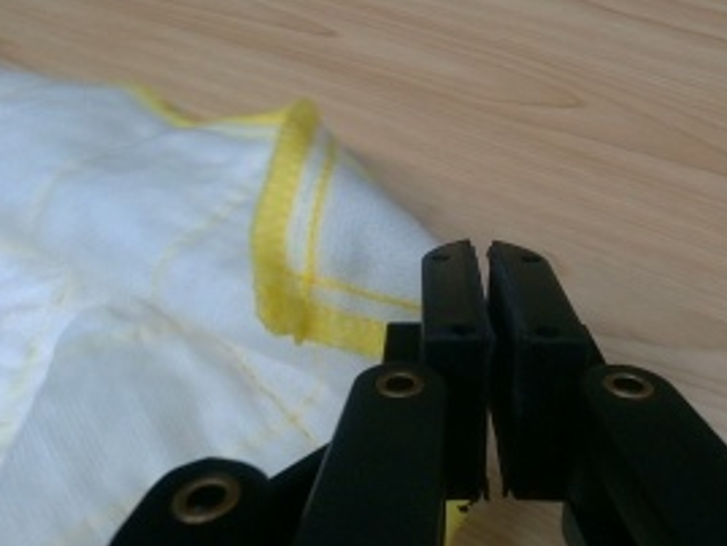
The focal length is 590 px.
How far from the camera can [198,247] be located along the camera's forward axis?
0.163 metres

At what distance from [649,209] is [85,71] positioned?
0.708ft

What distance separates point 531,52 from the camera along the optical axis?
0.207 meters

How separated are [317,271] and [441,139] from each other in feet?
0.244

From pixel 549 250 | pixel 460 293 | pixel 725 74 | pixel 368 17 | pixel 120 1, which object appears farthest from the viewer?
pixel 120 1

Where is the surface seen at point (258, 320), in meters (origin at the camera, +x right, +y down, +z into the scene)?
(-0.025, 0.011, 0.145)

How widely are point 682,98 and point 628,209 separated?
0.167 feet

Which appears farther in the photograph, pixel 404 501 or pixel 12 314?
pixel 12 314

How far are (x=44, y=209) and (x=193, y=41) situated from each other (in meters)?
0.099

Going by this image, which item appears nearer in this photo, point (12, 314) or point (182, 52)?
point (12, 314)

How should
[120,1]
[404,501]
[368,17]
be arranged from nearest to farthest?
[404,501]
[368,17]
[120,1]

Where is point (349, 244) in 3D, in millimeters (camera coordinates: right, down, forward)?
(-3, -7, 151)

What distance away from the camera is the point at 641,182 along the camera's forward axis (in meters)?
0.173

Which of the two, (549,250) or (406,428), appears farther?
(549,250)

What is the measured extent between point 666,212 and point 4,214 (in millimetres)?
195

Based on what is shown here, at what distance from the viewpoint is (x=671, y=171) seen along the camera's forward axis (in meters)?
0.173

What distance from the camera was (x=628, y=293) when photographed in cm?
15.7

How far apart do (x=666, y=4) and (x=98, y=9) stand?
0.232 m

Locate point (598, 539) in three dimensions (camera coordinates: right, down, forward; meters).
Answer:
(0.027, 0.031, 0.066)

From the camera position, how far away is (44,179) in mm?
179

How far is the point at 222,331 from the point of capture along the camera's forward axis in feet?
0.496

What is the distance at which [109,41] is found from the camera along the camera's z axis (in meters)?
0.248

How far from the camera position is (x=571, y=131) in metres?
0.187
